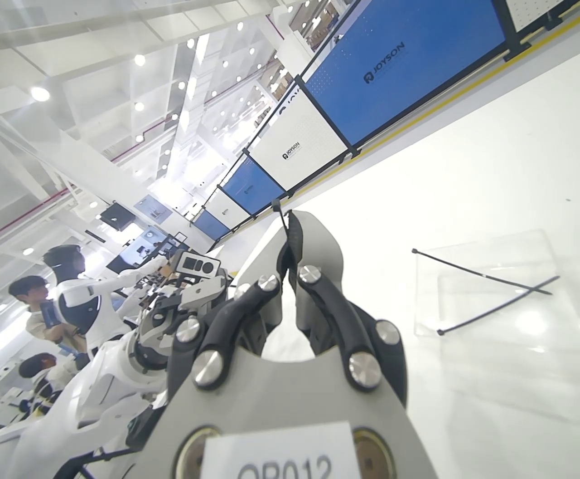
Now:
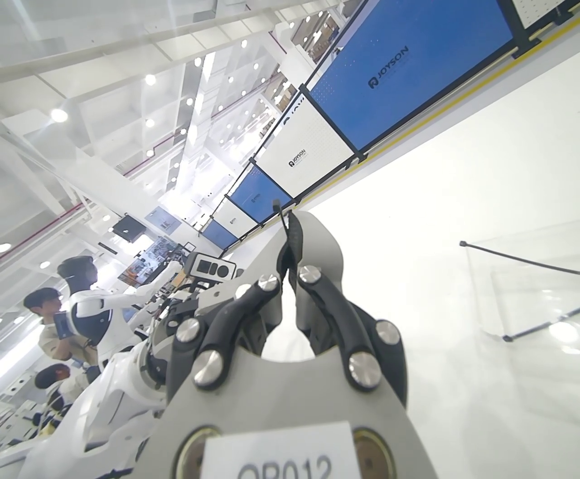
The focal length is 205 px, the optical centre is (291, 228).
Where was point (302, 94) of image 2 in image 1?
[297, 85]
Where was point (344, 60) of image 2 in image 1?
[342, 50]
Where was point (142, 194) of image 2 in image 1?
[132, 181]
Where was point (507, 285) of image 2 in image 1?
[448, 288]
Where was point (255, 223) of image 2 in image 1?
[248, 215]
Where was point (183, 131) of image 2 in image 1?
[174, 117]
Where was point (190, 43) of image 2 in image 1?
[183, 23]
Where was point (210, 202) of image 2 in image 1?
[203, 192]
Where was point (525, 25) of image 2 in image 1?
[517, 28]
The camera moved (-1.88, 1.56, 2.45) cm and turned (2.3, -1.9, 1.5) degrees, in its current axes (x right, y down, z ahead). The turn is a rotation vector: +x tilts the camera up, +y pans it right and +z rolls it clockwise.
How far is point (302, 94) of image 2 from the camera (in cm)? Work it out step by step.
In image 1: (297, 85)
Lens distortion: small
Without the rotation = (297, 85) rotated by (-2.3, 1.9, -1.5) degrees = (300, 97)
Parallax in y = 97 - 94 = 3 px, too small to triangulate
Estimated depth ≈ 224.3 cm
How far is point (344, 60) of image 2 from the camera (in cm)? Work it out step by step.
In image 1: (342, 50)
Lens distortion: small
Without the rotation = (342, 50) rotated by (-2.3, 1.9, -1.5) degrees = (343, 61)
Parallax in x = 343 - 344 = -1 px, too small to triangulate
Estimated depth ≈ 190.8 cm
